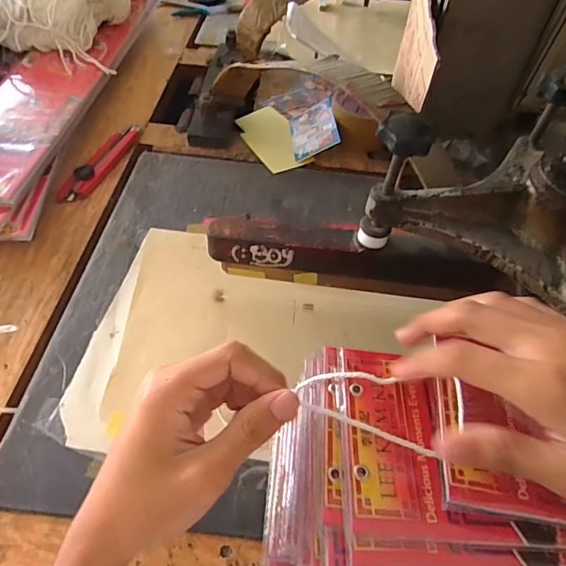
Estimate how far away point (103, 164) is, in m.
0.516
